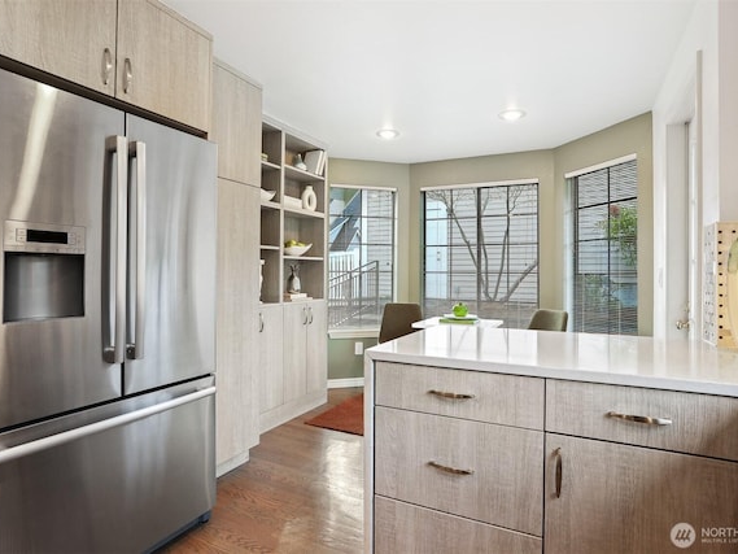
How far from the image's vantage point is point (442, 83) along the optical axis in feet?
9.57

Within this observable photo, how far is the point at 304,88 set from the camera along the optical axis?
3057mm

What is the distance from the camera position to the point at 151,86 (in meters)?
1.93

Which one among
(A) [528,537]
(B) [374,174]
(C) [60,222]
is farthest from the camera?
(B) [374,174]

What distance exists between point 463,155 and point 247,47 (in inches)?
112

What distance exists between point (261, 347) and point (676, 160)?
3.00 meters

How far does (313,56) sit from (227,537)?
2.59 meters

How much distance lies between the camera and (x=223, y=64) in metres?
2.69

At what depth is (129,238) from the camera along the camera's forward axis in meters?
1.74

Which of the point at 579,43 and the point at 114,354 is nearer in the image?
the point at 114,354

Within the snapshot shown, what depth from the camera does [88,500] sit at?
1608 millimetres

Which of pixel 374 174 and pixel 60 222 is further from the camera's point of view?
pixel 374 174

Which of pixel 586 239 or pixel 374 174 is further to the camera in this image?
pixel 374 174

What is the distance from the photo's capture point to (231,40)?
7.95 feet

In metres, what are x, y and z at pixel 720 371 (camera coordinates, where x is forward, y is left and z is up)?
(1.21, -0.98, -0.26)

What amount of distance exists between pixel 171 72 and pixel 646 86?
2895 mm

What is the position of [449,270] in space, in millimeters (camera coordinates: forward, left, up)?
(5042, -926, 74)

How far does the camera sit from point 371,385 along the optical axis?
1.55 m

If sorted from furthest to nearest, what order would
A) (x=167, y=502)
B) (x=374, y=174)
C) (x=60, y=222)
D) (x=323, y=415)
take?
1. (x=374, y=174)
2. (x=323, y=415)
3. (x=167, y=502)
4. (x=60, y=222)

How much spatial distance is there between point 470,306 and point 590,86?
260 cm

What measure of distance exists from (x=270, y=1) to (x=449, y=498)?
2213 millimetres

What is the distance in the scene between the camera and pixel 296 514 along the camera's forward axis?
7.46ft

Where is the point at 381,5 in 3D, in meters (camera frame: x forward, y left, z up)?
(2.07, -0.06, 1.28)
